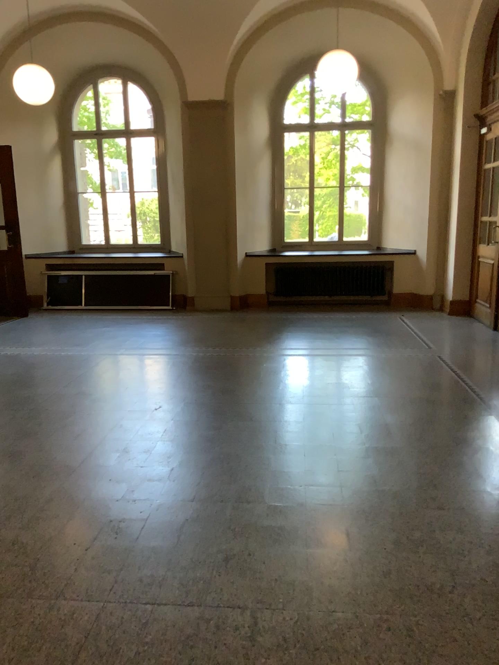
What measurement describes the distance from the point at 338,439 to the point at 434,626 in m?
1.74

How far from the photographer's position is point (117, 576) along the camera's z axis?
7.65 ft

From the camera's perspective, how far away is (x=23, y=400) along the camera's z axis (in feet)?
15.2

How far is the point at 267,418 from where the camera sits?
13.6 feet

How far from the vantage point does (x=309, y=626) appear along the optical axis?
204 cm

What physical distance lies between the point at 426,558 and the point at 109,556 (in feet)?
4.60

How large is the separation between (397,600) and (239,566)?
26.3 inches

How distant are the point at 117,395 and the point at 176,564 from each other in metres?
2.52

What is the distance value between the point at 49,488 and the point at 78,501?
0.26 metres

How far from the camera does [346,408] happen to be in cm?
432

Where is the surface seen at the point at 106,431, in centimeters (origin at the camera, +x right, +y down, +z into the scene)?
(-101, 76, 393)

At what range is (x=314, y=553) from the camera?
8.11 feet

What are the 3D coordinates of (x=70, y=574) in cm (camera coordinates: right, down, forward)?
(-76, 106, 235)

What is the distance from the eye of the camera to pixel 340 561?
241 centimetres

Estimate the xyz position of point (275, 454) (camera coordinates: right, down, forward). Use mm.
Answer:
(172, 825, 3514)

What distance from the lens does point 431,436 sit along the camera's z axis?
3.72m

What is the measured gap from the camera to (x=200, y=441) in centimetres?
374
